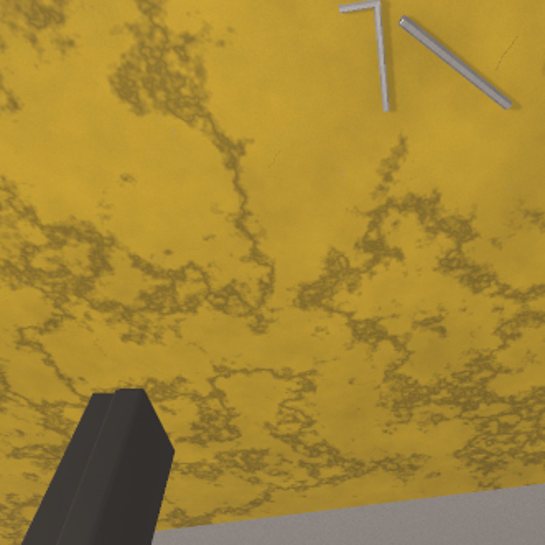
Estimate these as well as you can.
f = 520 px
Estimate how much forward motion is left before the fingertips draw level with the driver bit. About 0.183 meters.
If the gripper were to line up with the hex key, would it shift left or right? Right.
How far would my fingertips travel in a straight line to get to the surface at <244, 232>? About 0.212 meters.
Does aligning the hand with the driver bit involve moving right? Yes.
